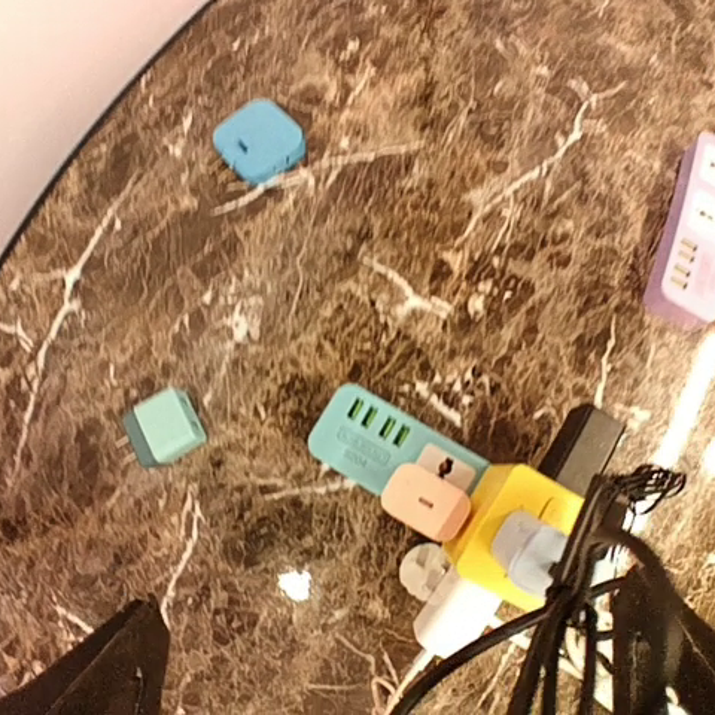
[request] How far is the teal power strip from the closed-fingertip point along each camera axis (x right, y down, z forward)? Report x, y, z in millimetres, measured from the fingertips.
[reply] (3, -10, 203)
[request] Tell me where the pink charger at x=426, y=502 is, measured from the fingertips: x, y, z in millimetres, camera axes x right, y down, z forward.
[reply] (34, 16, 151)
